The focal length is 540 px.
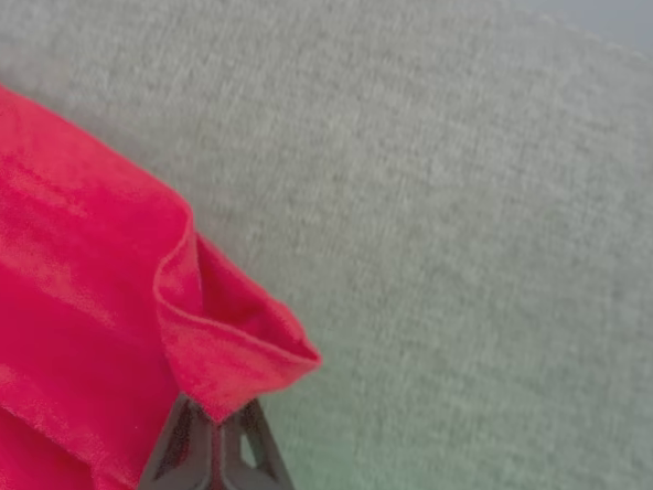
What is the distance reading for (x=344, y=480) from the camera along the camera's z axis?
0.336 ft

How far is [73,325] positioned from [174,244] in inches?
1.01

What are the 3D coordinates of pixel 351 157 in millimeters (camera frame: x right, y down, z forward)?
(5, -18, 118)

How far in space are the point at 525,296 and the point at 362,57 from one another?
6.0 centimetres

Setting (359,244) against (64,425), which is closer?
(64,425)

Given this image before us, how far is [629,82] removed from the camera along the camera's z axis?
0.141 meters

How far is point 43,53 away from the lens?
0.109m

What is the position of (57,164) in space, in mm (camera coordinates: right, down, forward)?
(-53, -16, 103)

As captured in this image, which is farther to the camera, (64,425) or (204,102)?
(204,102)

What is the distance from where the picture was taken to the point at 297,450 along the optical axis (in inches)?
4.01

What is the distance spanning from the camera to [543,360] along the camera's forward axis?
0.389ft

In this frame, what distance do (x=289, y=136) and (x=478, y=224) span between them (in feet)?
0.139

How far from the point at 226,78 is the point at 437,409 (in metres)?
0.079

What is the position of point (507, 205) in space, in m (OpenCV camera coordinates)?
(0.036, -0.008, 0.124)

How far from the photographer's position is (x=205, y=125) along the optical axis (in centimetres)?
11.3

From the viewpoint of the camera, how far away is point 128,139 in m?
0.108

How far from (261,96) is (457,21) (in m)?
0.048

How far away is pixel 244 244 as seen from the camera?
0.108m

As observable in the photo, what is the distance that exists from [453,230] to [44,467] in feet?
0.305

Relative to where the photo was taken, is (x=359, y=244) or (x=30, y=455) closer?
(x=30, y=455)

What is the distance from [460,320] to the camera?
0.116 metres
